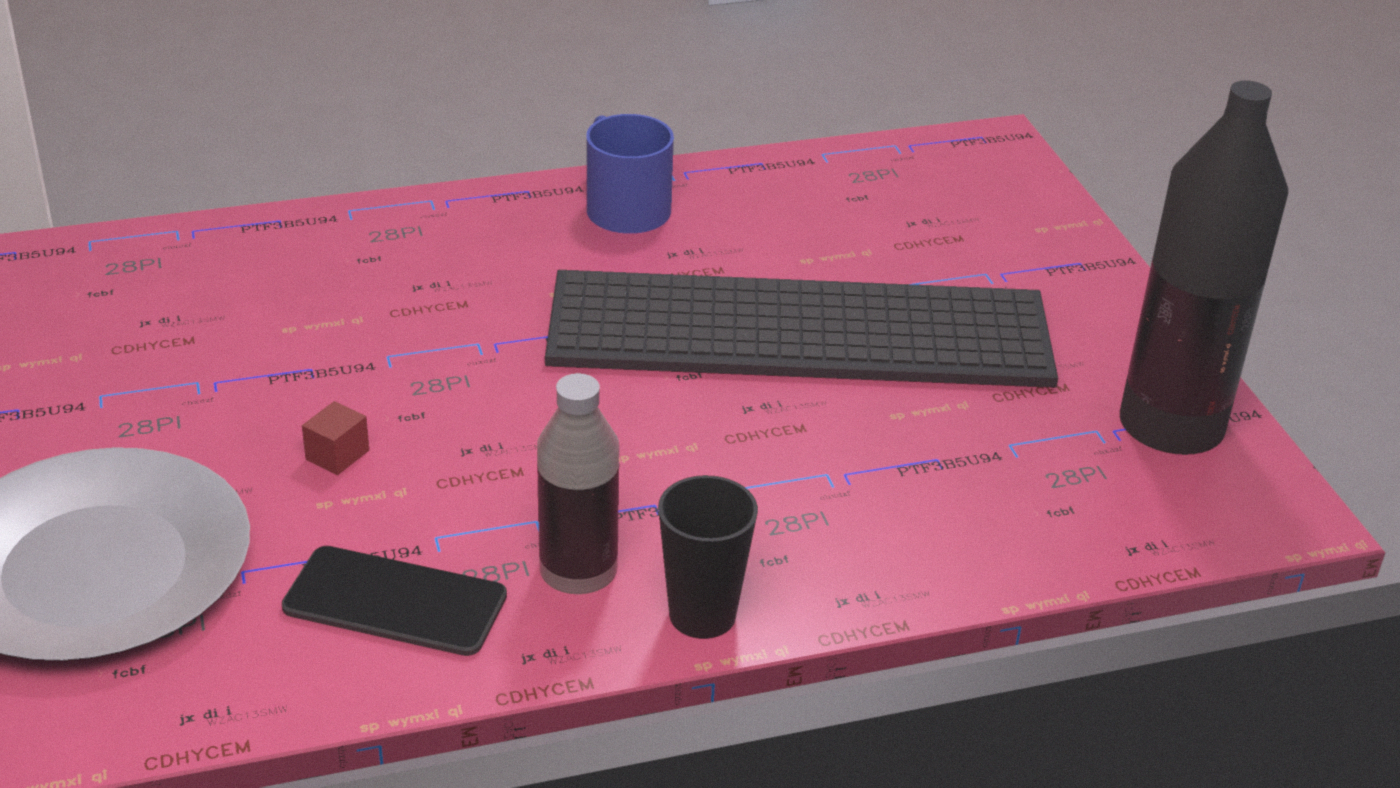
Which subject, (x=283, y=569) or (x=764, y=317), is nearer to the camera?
(x=283, y=569)

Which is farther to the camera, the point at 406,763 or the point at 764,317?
the point at 406,763

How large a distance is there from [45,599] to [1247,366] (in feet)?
7.620

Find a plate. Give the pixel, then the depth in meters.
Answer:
[112,550], 1.429 meters

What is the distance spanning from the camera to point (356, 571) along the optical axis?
1415 mm

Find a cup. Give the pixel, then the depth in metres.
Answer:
[705,562], 1.327 metres

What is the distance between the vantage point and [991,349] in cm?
164.7

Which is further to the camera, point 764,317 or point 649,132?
point 649,132

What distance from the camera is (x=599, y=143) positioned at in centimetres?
181.4

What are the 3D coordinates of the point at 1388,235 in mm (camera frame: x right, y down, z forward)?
(1278, -294, 3577)

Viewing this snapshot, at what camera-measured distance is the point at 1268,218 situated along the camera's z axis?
4.717ft

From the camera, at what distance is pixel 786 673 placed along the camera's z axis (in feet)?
4.518

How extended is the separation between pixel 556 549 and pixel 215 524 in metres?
0.264

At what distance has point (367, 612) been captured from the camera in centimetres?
138.2

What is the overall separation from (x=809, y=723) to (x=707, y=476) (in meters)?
0.530

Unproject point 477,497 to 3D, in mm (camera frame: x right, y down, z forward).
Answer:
(-173, 80, 1497)

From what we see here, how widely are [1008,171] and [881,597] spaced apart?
63.8 cm

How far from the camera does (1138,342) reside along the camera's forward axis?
1.550 m

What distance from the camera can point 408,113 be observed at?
149.70 inches
